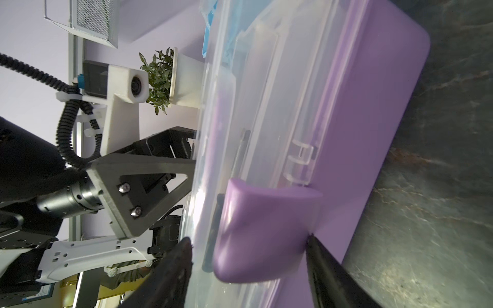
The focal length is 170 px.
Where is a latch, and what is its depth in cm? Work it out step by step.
Position in the image: (267, 234)
Opposite edges: (258, 282), (275, 188)
Apparent size = sqrt((275 - 258)^2 + (282 - 188)^2) = 96 px
Actual size: about 4.5 cm
Depth = focal length * actual size / apparent size = 170 * 4.5 / 96 = 8.0 cm
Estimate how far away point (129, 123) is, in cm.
17.9
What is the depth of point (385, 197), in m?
0.137
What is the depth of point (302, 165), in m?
0.091
